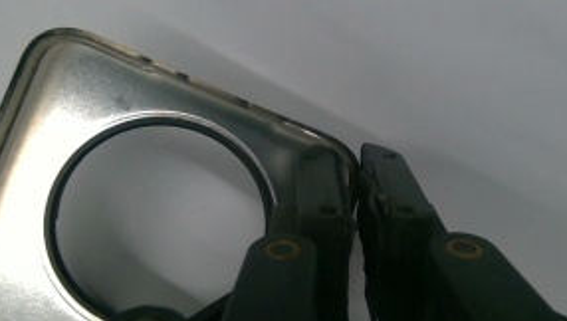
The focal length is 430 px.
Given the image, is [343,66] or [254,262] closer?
[254,262]

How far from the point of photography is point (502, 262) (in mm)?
66

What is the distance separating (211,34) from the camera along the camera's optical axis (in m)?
0.133

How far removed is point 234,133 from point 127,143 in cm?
3.5

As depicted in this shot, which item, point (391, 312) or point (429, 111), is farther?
point (429, 111)

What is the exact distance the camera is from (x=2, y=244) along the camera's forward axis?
0.362 feet

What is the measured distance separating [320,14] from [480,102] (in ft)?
0.178

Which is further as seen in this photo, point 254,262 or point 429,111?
point 429,111

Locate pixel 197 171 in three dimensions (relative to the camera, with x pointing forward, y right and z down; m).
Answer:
(0.127, -0.025, 0.003)

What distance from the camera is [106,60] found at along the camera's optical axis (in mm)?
114

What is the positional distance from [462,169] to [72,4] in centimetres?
13.0

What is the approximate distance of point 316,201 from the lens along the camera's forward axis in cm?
8.3

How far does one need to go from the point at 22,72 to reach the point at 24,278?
0.054 m

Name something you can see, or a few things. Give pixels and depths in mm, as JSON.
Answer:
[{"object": "case", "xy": [16, 244], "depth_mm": 111}]

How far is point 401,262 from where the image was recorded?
0.256 feet

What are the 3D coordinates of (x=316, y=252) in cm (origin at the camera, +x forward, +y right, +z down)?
(7.8, 0.6, 1.7)

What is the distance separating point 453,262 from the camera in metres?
0.067

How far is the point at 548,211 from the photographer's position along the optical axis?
11.7cm
